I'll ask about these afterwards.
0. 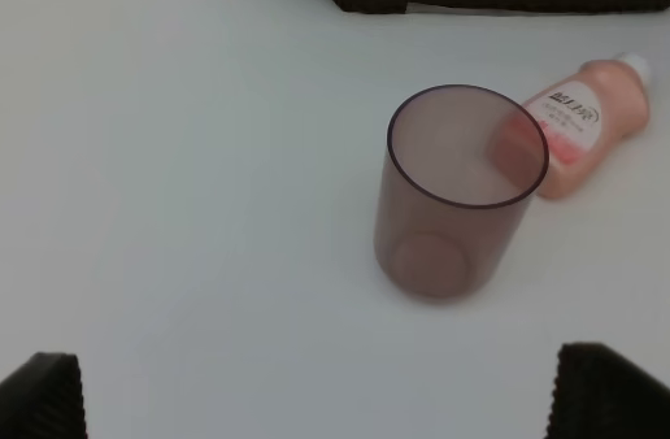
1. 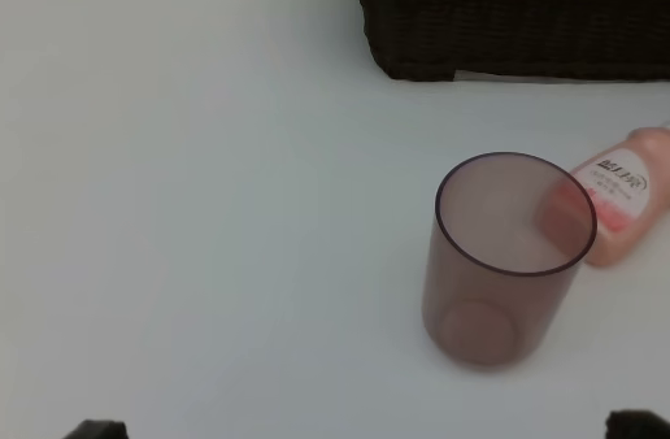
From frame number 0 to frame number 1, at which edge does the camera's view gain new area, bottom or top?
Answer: top
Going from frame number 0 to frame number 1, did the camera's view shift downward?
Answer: no
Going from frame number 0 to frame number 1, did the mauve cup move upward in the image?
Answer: no
